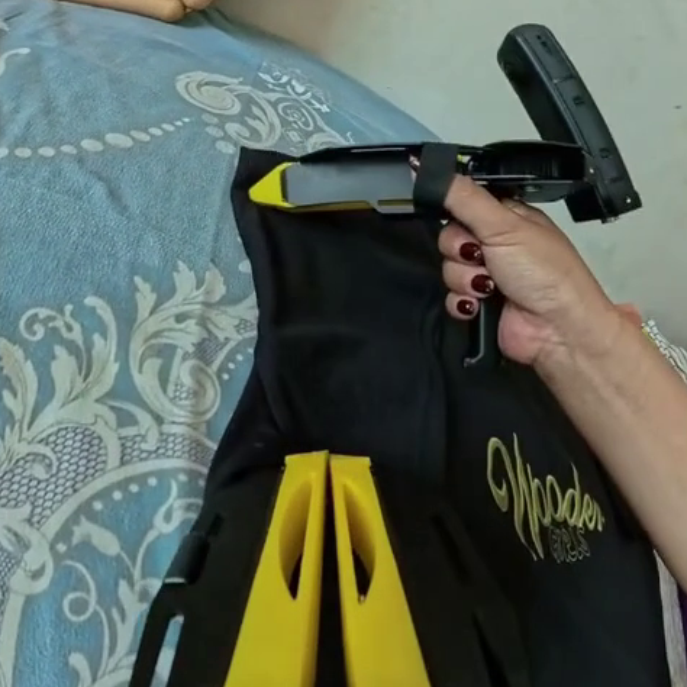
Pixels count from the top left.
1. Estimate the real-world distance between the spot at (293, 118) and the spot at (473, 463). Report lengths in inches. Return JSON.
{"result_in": 19.6}
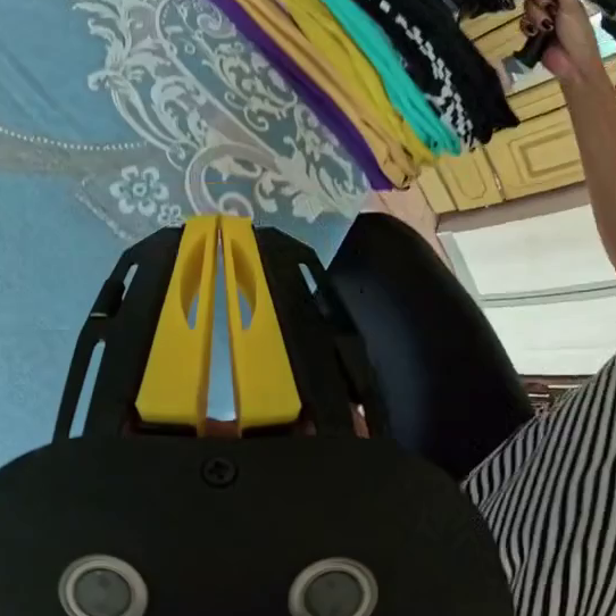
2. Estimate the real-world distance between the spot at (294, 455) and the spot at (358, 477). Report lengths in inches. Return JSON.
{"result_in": 0.5}
